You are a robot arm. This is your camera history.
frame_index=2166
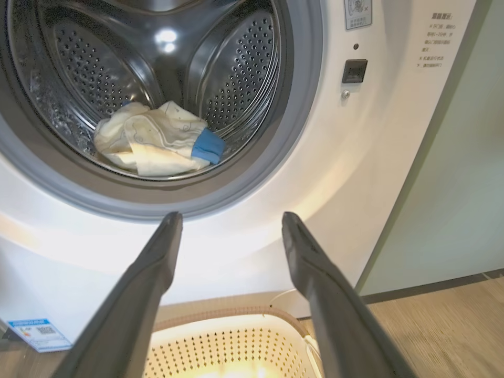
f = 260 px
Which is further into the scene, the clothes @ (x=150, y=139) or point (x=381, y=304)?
Point (x=381, y=304) is more distant.
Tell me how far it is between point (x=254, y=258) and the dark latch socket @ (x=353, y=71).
About 268 millimetres.
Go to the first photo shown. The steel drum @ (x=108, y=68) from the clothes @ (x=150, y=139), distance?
I get 257 millimetres.
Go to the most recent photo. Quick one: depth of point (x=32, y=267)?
It's 315 millimetres away.
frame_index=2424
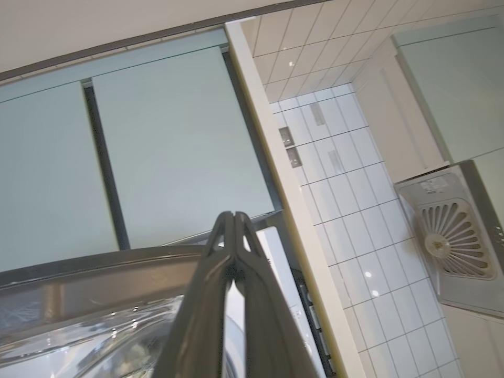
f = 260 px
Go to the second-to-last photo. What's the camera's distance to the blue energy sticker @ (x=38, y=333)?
Around 408 millimetres.
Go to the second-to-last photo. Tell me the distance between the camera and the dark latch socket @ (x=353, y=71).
258 millimetres or so.
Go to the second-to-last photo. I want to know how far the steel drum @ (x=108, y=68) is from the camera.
Maybe 489 millimetres.
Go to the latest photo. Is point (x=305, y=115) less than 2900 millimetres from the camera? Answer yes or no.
yes
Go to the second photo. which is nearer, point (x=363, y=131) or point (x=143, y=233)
Looks like point (x=143, y=233).
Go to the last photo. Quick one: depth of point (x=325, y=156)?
That's 1314 millimetres.
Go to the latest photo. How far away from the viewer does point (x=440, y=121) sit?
985 millimetres.
